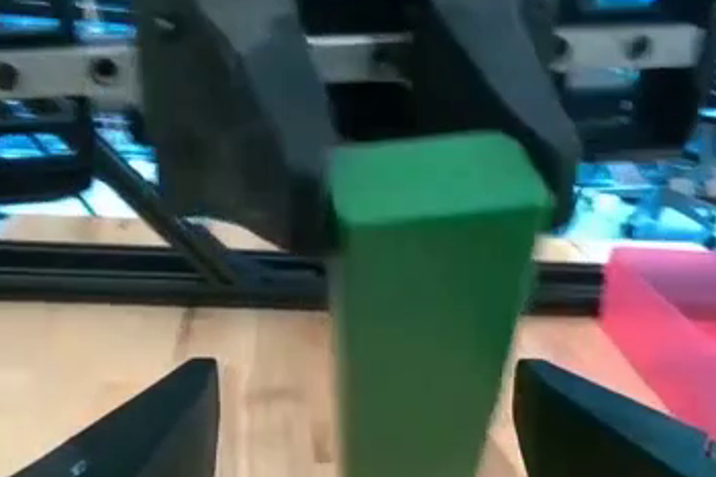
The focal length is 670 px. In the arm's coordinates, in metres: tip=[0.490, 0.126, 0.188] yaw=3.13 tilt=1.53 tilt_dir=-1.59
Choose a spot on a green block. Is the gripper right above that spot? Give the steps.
Green block: pixel (439, 198)
Where the gripper would land: (373, 457)
Offset right in the image ≈ -0.001 m
Offset up in the image ≈ -0.022 m (measured parallel to the ground, though from here the point appears above the landing spot)
Image right, in the arm's axes = (cos(yaw), sin(yaw)) = (cos(3.13), sin(3.13)) = (-1.000, 0.012)
Image up, in the arm's axes = (-sin(yaw), cos(yaw)) = (-0.012, -1.000)
Move = offset right * image right + offset up * image up = -0.001 * (-1.000, 0.012) + (-0.022) * (-0.012, -1.000) = (0.001, 0.022) m
New position = tip + move = (0.490, 0.126) + (0.001, 0.022) = (0.491, 0.148) m
Distance to move = sqrt(0.001^2 + 0.022^2) = 0.022 m
Lined up (within 0.02 m)? 0.022 >= 0.02, so no
